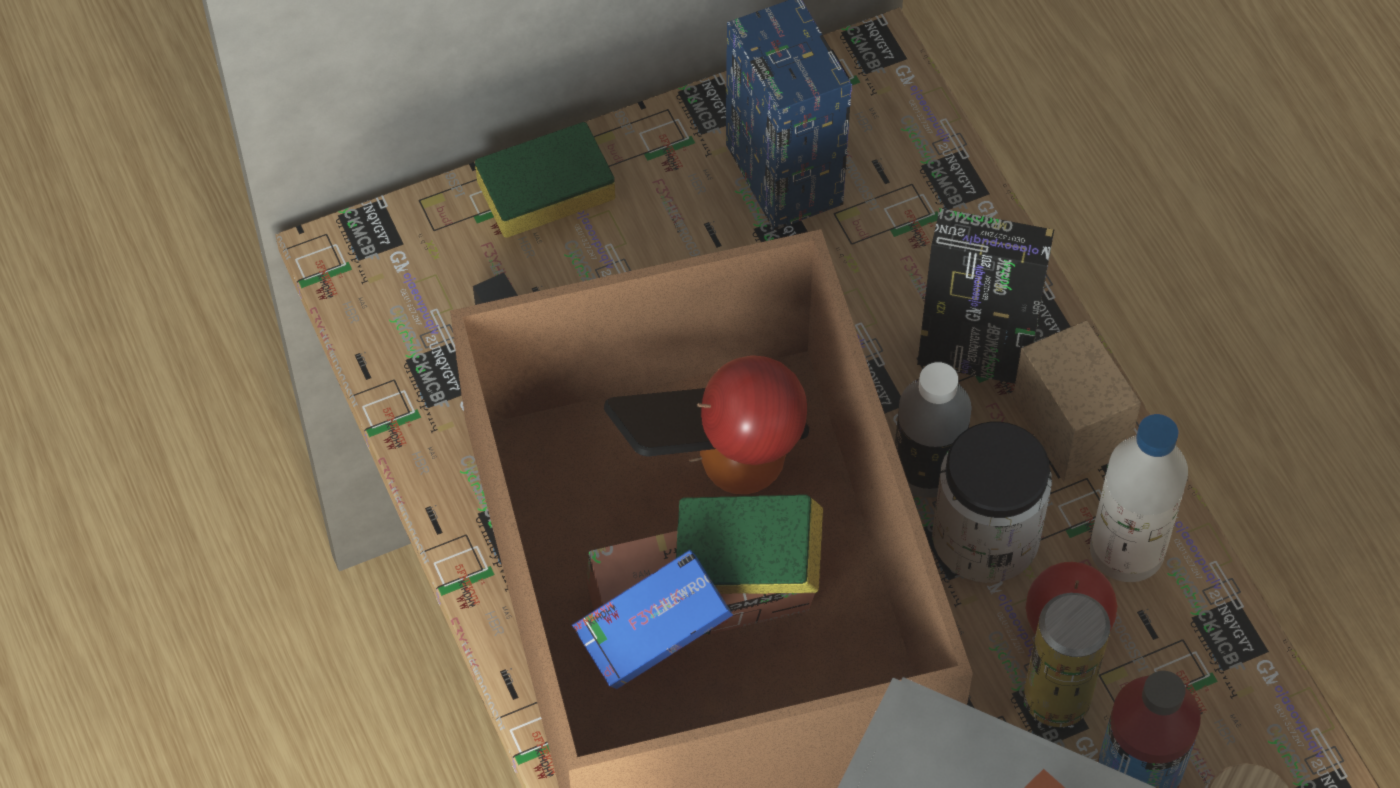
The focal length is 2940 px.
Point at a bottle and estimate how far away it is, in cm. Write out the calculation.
Pixel: (1152, 730)
Opposite edges: (1111, 712), (1194, 740)
Size in pixels = sqrt((1194 - 1111)^2 + (740 - 712)^2) = 88 px
True size ≈ 6.4 cm
Distance from the camera = focal length * true size / size in pixels = 2940 * 6.4 / 88 = 213.8 cm
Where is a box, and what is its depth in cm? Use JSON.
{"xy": [787, 112], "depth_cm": 238.6}
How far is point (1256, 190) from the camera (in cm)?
333.4
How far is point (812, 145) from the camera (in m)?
2.442
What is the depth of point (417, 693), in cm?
301.4
